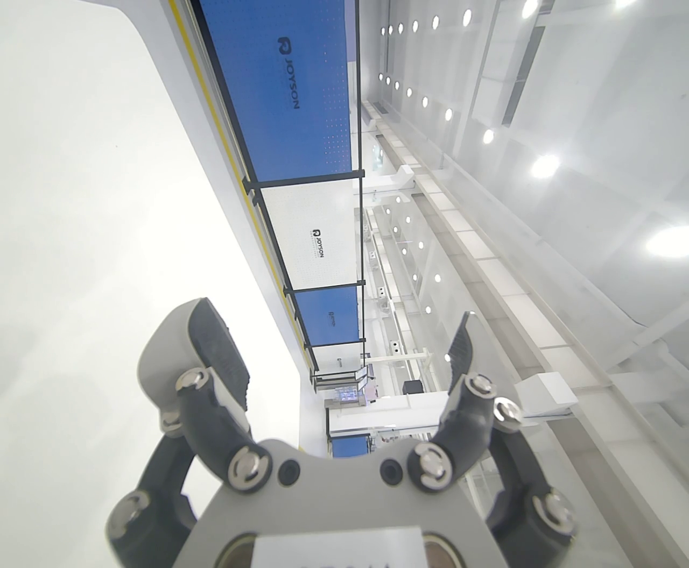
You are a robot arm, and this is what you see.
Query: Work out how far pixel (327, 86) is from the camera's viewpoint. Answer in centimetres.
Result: 176.1
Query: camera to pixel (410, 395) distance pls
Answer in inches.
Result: 190.0
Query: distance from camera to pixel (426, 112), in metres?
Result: 6.410
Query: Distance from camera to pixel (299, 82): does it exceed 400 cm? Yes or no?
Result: No
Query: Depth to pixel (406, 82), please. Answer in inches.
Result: 284.3
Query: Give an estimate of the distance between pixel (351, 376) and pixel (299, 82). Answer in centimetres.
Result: 387.8
